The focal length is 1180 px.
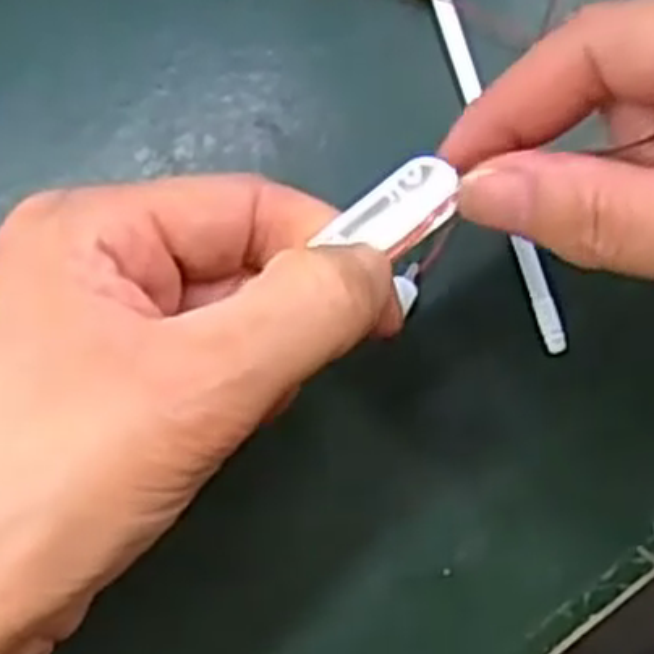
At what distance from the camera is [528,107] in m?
0.241

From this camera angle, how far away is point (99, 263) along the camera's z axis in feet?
0.762

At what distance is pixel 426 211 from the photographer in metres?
0.249

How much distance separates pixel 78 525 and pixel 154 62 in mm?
152

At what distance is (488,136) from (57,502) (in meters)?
0.114

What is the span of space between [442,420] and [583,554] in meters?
0.051

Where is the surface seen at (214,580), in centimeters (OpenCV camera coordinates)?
(-2.8, 6.4, 29.8)

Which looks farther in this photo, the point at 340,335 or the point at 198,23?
the point at 198,23

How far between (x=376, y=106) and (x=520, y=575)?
129 mm

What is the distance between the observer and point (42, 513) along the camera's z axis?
20.7cm

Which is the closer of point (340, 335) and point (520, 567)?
point (340, 335)

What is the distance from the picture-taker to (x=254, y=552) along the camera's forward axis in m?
0.299

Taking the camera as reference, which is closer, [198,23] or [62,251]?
[62,251]

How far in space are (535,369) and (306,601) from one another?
8.5 centimetres

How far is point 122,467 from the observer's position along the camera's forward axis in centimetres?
21.1

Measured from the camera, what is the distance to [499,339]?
0.309m

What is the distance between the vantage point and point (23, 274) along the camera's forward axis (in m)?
0.230

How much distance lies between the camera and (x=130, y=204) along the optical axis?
23.9 centimetres

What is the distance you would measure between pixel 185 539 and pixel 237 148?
0.103 m

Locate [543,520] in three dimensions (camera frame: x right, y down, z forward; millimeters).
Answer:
(56, 50, 304)

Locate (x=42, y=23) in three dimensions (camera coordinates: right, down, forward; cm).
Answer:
(-7.6, -8.1, 31.9)
